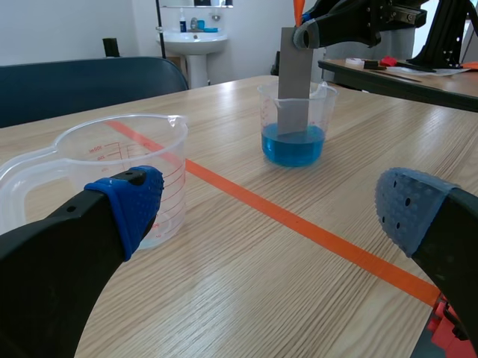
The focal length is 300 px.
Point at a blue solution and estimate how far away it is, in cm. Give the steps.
Position in the image: (299, 148)
Edge pixels: (262, 144), (322, 147)
Size in pixels = sqrt((322 - 262)^2 + (147 - 144)^2) = 60 px
Real size: about 7.2 cm
Distance = focal length * real size / size in pixels = 300 * 7.2 / 60 = 36.0 cm
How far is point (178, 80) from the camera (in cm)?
69.6
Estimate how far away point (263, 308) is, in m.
0.188
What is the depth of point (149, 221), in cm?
10.7
